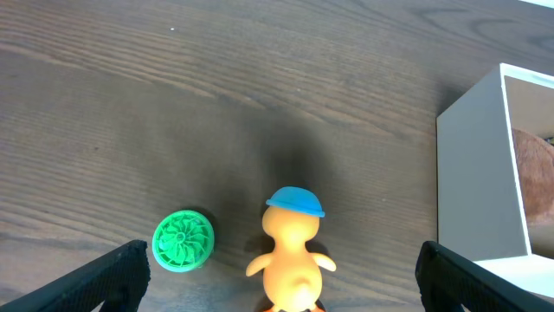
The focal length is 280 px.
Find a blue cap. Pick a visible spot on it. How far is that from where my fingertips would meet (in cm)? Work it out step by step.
Where the fingertips would meet: pixel (275, 256), depth ≈ 9.5 cm
Blue cap: pixel (293, 198), depth ≈ 24.7 cm
Forward = object depth - fingertip depth = 24.7 - 9.5 = 15.2 cm
Right of the fingertips ≈ 1.3 cm
Down from the fingertips ≈ 0.3 cm
Distance = sqrt(forward^2 + right^2 + down^2) = sqrt(15.2^2 + 1.3^2 + 0.3^2) = 15.3 cm
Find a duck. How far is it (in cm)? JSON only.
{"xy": [293, 280], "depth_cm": 21.7}
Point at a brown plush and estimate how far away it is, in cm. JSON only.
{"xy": [533, 150], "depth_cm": 24.9}
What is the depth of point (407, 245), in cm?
28.9
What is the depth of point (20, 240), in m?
0.248
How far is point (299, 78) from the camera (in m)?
0.363
